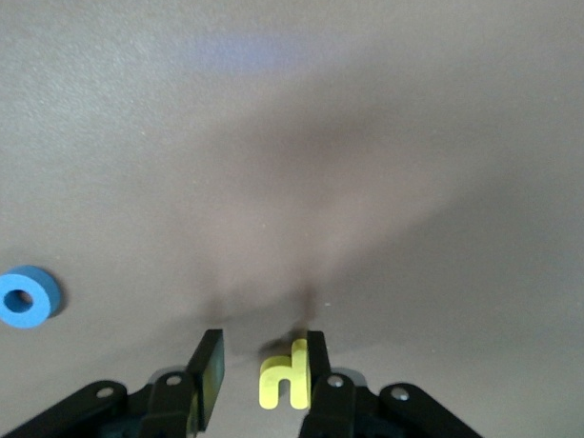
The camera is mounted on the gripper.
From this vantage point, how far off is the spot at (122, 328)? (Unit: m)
0.162 m
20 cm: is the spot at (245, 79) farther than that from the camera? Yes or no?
No
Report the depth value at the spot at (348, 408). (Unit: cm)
10.3 cm
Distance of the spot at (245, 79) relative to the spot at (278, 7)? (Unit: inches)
1.1 in
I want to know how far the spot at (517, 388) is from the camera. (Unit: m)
0.180 m
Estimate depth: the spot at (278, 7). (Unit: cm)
12.8 cm
